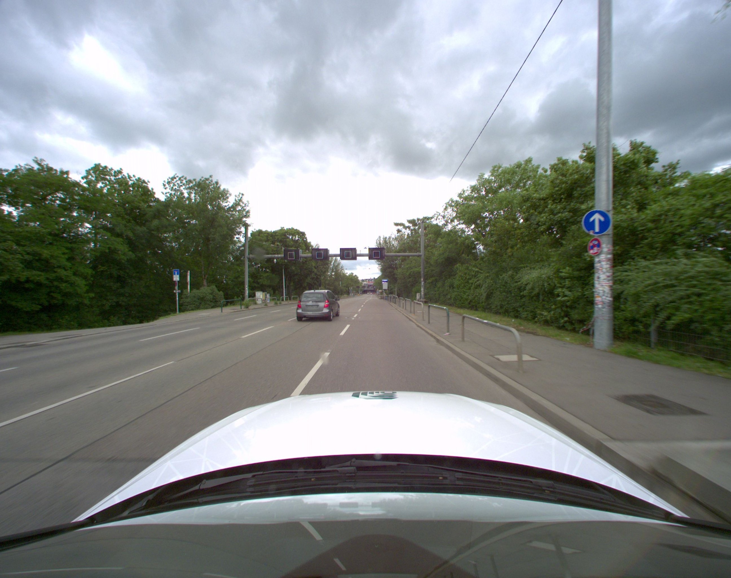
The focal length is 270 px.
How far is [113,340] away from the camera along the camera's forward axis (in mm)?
9184

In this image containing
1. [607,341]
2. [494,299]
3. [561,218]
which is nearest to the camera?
[607,341]

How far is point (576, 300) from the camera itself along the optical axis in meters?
8.41

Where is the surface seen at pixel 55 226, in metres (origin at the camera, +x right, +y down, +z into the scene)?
(-22.29, -4.24, 19.37)

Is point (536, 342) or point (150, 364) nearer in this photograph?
point (150, 364)

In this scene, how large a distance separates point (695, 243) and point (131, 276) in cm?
3969

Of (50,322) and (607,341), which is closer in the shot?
(607,341)

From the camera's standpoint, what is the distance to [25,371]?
5.53 m

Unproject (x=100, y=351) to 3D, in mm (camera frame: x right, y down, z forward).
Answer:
(-7258, 1698, 7340)

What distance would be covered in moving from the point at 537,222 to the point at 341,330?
8483 millimetres

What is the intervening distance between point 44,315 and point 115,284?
6933 mm

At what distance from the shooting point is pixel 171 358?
628 centimetres

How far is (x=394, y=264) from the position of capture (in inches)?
2826

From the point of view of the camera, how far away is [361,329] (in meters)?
10.9

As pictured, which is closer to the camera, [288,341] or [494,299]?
[288,341]

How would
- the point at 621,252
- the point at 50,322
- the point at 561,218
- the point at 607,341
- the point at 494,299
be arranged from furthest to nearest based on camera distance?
1. the point at 50,322
2. the point at 494,299
3. the point at 561,218
4. the point at 621,252
5. the point at 607,341

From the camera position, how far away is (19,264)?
15.9 m

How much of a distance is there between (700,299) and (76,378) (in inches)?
464

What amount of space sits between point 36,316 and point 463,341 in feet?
99.6

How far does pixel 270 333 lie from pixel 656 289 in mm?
10823

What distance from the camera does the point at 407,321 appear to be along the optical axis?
13.8 m

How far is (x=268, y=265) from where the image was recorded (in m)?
43.3

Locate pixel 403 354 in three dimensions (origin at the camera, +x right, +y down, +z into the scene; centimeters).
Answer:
(79, 161, 667)
